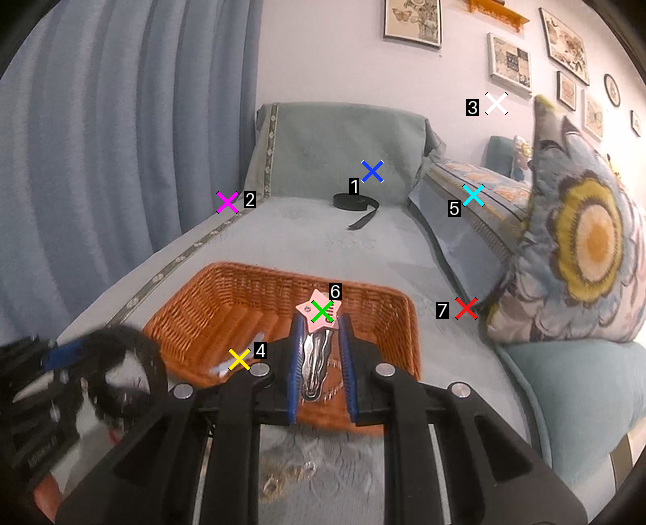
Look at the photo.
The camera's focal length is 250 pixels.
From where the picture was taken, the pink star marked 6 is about 125 mm away.
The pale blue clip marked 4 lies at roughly 255 mm from the camera.
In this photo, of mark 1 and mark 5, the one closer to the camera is mark 5.
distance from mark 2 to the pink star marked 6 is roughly 1081 mm
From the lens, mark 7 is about 415 mm away.
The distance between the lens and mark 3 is 887 mm.
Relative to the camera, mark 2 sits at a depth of 1068 mm.
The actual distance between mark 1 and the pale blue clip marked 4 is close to 956 mm.
